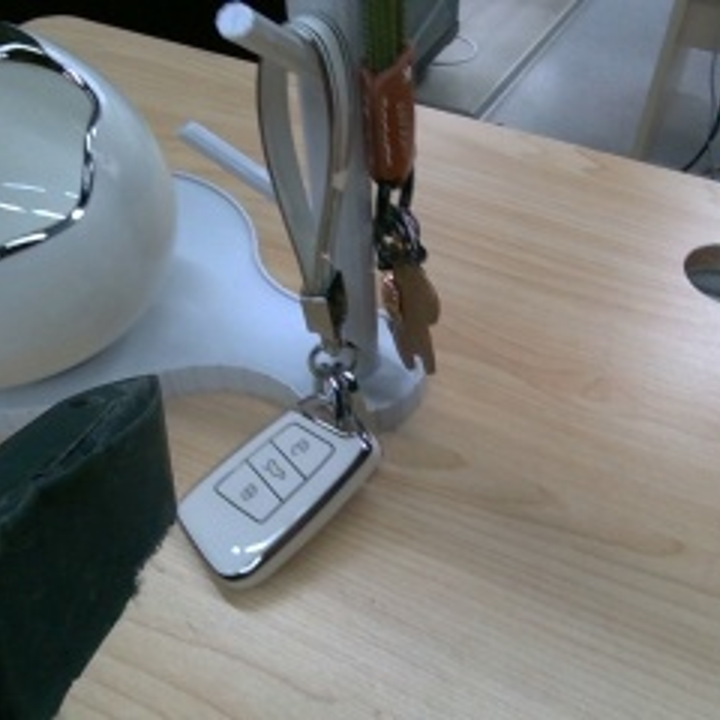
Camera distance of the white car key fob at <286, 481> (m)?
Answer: Looks like 0.21 meters.
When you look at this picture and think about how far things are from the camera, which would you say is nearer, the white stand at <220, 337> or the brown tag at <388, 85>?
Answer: It's the brown tag.
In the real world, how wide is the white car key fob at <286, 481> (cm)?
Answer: Somewhere near 4 centimeters.
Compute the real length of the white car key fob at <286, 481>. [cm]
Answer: 6 centimeters end to end.
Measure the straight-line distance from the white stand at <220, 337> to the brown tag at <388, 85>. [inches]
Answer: It's about 6 inches.
